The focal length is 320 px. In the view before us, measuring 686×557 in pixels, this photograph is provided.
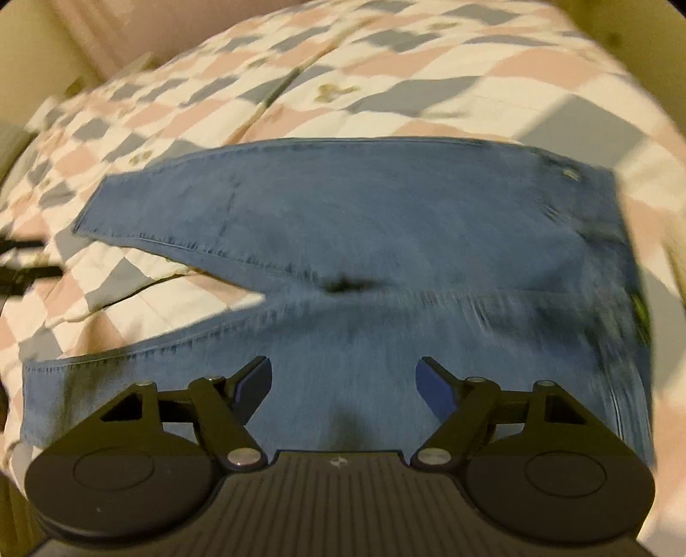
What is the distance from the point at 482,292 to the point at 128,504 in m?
0.276

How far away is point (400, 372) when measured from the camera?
0.248 meters

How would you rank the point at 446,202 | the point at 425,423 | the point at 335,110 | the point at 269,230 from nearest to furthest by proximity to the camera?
1. the point at 425,423
2. the point at 446,202
3. the point at 269,230
4. the point at 335,110

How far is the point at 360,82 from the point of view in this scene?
474 mm

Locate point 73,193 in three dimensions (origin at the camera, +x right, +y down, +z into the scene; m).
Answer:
(-0.703, -0.258, 0.598)

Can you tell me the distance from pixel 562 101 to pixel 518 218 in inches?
8.82

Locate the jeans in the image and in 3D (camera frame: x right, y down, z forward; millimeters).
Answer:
[386,240], at (46, -50, 313)

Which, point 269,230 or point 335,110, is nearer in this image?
point 269,230

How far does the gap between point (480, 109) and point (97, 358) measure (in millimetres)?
629

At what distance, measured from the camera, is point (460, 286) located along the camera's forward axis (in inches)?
10.49

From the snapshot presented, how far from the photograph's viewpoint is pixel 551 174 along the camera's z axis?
29.8 centimetres

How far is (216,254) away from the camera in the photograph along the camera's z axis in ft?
1.219

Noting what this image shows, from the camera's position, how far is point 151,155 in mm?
551

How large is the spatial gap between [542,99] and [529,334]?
33.3 centimetres

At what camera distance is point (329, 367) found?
0.262 meters

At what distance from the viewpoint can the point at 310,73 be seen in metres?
0.509

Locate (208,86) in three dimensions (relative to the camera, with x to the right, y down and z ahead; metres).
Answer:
(-0.323, -0.503, 0.625)
